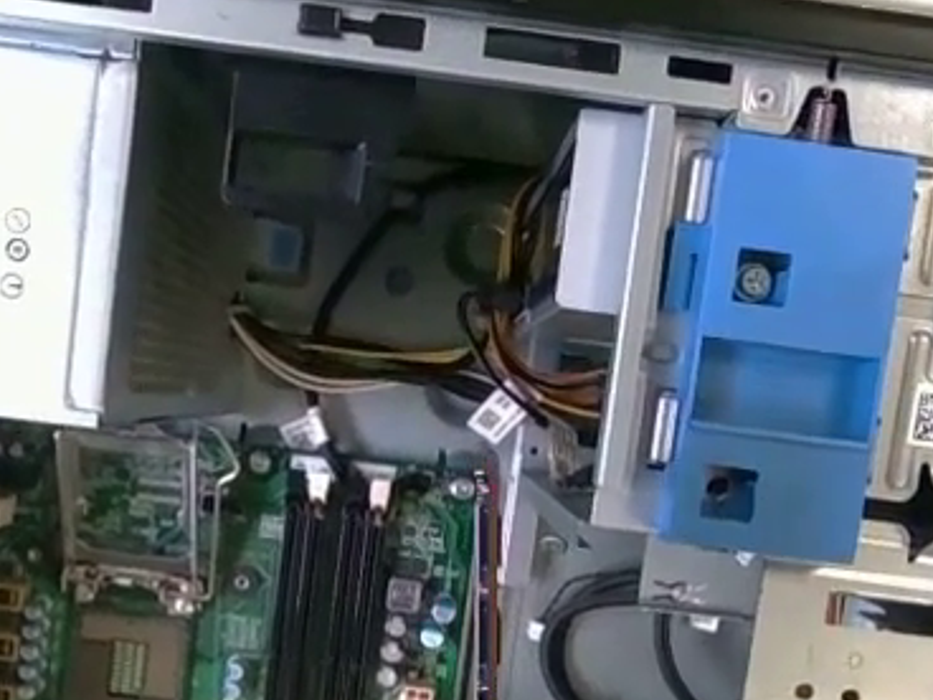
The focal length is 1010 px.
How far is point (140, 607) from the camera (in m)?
0.357
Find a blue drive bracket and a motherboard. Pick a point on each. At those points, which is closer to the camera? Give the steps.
Blue drive bracket: pixel (784, 282), depth: about 19.9 cm
Motherboard: pixel (102, 632), depth: about 35.6 cm
Compare the depths: 19.9 < 35.6
Answer: blue drive bracket
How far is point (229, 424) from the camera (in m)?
0.360
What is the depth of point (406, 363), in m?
0.353
